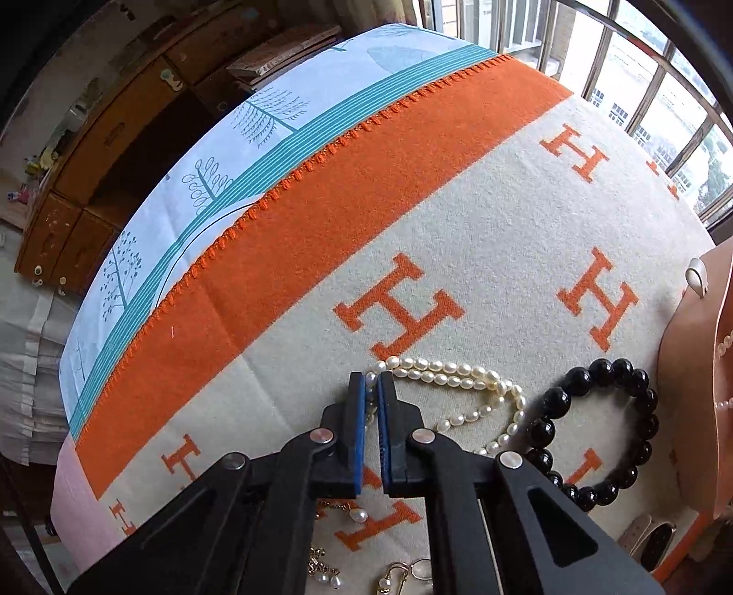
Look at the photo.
Tell me the distance from the viewpoint to the spot at (530, 271). Use mm. Answer in JSON.
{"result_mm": 127}

Tell me the distance from the viewpoint to the spot at (585, 163). Use mm. Answer in JSON.
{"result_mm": 130}

Tell me the distance from the viewpoint to the spot at (221, 332). Use mm. Answer in JSON.
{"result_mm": 155}

Tell me the distance from the viewpoint to the spot at (472, 390). Use mm. Answer in JSON.
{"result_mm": 123}

Tell me the distance from the viewpoint to the spot at (394, 538). Use mm. Answer in JSON.
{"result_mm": 112}

